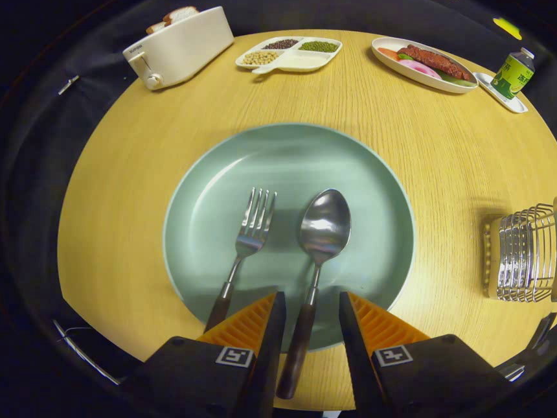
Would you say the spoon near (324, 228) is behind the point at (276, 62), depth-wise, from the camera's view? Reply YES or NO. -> NO
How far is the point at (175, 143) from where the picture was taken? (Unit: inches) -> 9.2 inches
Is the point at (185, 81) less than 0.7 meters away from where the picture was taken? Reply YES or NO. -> YES
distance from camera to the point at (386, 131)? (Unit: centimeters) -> 19.1 centimeters
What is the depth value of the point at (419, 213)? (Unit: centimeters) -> 16.0 centimeters
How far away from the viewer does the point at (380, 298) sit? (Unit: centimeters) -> 13.0 centimeters
